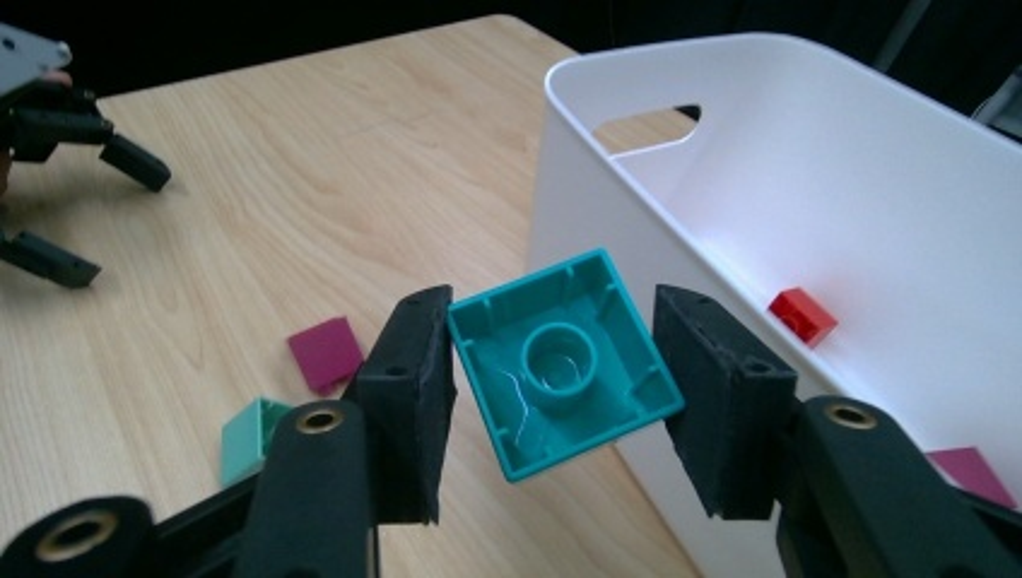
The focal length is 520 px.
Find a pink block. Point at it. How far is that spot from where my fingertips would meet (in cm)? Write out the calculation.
Where the fingertips would meet: at (551, 329), depth ~ 11.2 cm
Pink block: at (324, 345), depth ~ 26.4 cm
Forward = object depth - fingertip depth = 26.4 - 11.2 = 15.2 cm
Right of the fingertips ~ -10.2 cm
Down from the fingertips ~ 1.9 cm
Straight-line distance = sqrt(forward**2 + right**2 + down**2) = sqrt(15.2**2 + (-10.2)**2 + 1.9**2) = 18.4 cm
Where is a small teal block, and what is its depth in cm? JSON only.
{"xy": [562, 362], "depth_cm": 9.7}
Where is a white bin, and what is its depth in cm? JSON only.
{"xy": [835, 189], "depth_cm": 29.2}
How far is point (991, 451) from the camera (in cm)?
25.4
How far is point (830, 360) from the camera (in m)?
0.313
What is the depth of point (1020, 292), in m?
0.232
